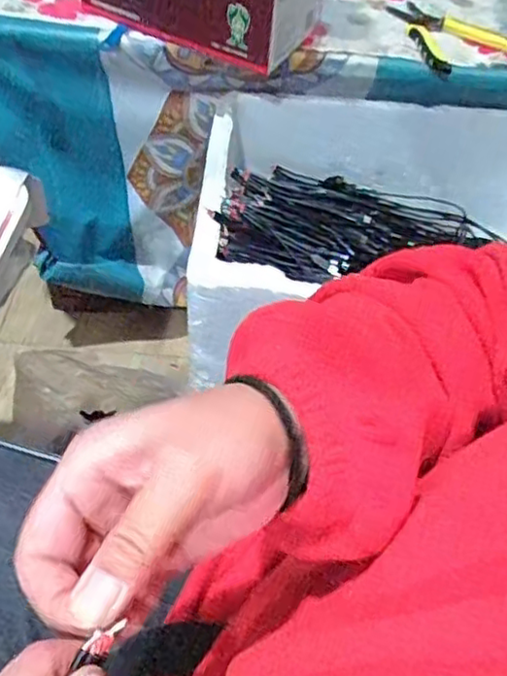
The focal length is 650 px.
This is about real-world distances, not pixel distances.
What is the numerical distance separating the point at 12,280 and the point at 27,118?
418 mm

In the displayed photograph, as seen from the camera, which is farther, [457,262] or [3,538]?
[3,538]

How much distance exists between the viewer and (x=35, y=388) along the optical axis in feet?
2.11

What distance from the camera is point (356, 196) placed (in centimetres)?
68.3

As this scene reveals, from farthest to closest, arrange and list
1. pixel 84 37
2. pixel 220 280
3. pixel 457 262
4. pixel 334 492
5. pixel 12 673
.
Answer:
1. pixel 84 37
2. pixel 220 280
3. pixel 457 262
4. pixel 334 492
5. pixel 12 673

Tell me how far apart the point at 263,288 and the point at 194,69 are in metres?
0.31

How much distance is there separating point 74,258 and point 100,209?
8.8 centimetres

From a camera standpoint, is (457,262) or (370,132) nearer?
(457,262)

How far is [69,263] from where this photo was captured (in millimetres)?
965

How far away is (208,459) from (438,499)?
106mm

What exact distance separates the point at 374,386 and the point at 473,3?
777 millimetres

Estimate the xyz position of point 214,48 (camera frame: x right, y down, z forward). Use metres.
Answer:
(-0.043, -0.314, 0.703)

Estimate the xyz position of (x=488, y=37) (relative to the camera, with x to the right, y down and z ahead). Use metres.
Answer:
(0.276, -0.354, 0.773)

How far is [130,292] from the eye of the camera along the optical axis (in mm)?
1023

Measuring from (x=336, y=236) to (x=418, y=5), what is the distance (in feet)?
1.25

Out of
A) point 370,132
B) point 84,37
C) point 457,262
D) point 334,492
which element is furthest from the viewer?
point 370,132

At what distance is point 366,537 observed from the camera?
0.902 ft

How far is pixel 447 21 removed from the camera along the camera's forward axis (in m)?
0.80

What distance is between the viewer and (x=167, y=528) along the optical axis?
0.22 m

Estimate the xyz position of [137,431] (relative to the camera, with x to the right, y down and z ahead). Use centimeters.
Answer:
(-4.3, 3.5, 23.8)

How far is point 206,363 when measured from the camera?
2.316 ft

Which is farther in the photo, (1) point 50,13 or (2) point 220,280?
(1) point 50,13

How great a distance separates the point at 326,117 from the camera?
0.81m
